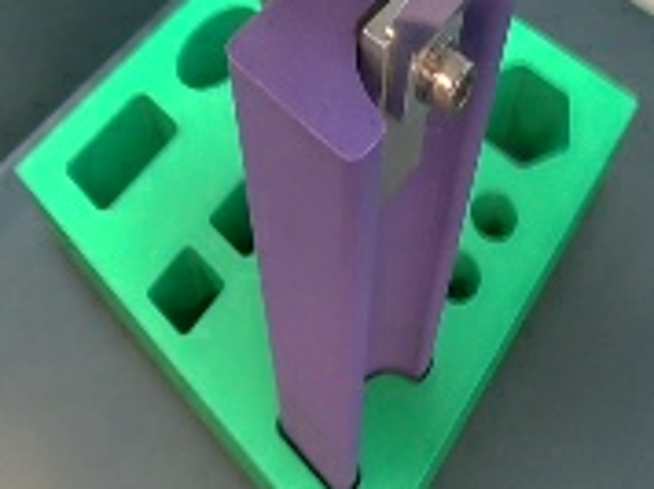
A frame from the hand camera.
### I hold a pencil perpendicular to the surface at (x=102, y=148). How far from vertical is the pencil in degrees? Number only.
82

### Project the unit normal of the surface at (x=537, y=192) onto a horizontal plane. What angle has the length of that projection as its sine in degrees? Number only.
0

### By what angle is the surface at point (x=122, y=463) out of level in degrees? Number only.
0

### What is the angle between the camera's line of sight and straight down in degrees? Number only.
32

